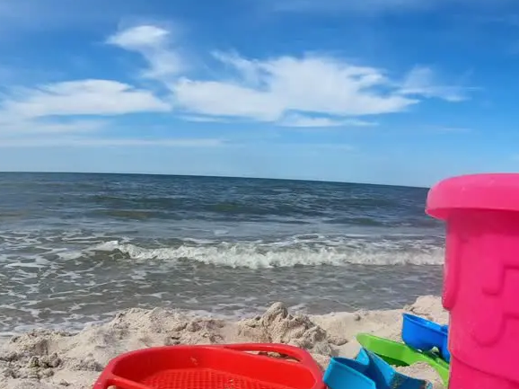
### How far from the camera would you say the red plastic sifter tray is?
64.2 centimetres

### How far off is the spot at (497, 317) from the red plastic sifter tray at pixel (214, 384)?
33.2 centimetres

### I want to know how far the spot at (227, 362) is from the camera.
67.5 centimetres

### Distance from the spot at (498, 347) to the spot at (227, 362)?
34.8 centimetres

